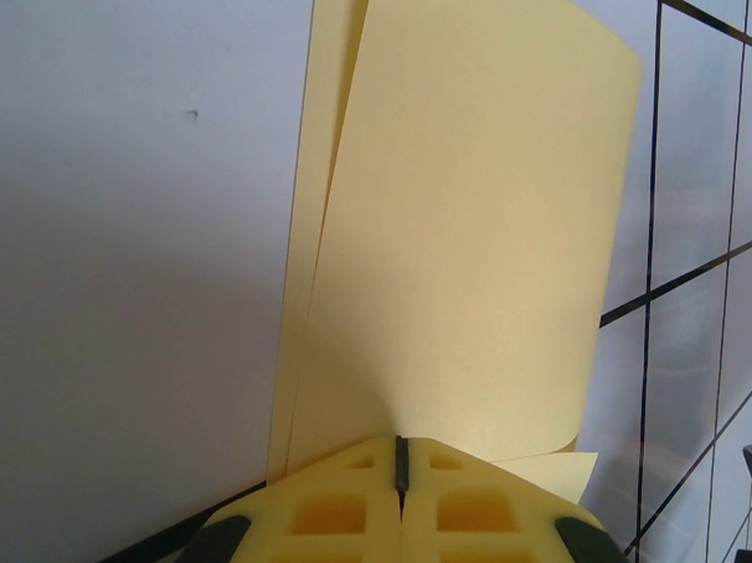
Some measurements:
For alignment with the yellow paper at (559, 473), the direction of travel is right.
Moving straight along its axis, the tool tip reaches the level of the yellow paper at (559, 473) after 1.4 in.
